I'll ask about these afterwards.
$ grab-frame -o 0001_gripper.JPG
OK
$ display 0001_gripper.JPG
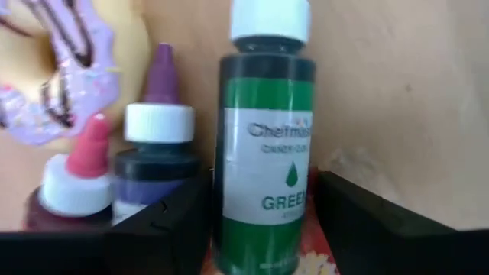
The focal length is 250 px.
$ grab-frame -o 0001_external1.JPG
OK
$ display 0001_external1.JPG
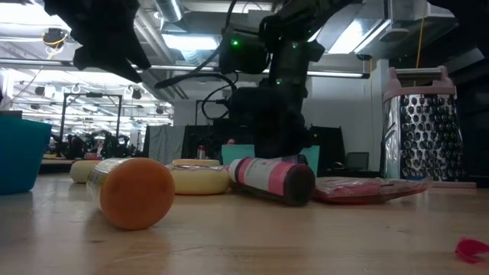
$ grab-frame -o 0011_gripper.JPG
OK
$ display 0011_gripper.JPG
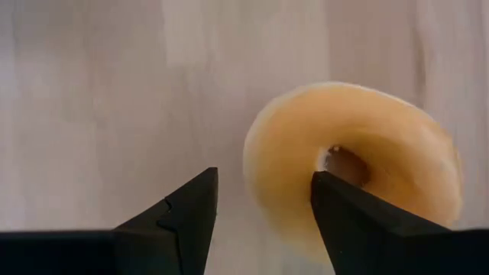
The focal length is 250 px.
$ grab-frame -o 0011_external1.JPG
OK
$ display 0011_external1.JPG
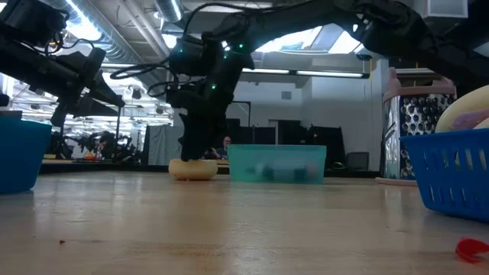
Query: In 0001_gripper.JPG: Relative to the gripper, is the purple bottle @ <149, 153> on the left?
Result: Yes.
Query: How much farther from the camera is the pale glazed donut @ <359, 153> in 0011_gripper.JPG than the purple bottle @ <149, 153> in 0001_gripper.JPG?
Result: 0.8 inches.
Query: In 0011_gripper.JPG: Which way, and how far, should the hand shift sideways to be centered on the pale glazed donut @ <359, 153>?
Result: Right 1.7 inches.
